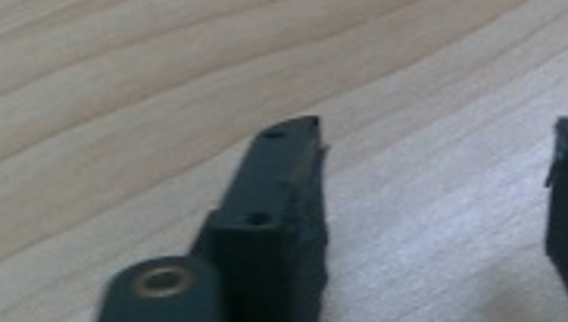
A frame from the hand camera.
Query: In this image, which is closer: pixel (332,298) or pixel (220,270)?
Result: pixel (220,270)
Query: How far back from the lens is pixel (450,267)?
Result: 11.7 centimeters
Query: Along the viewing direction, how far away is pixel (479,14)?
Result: 14.2 centimeters
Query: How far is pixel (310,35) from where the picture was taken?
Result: 14.1 centimeters
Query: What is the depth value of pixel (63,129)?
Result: 13.5 centimeters
